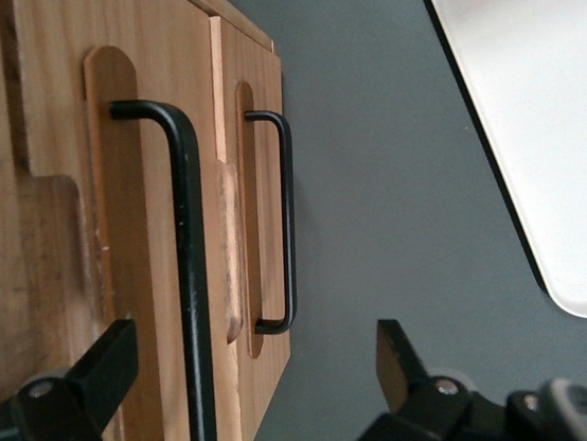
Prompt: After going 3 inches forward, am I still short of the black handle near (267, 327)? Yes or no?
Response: yes

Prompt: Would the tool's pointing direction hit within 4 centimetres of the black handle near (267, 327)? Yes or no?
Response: no

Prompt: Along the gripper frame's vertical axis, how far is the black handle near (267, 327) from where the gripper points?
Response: 2.9 inches down

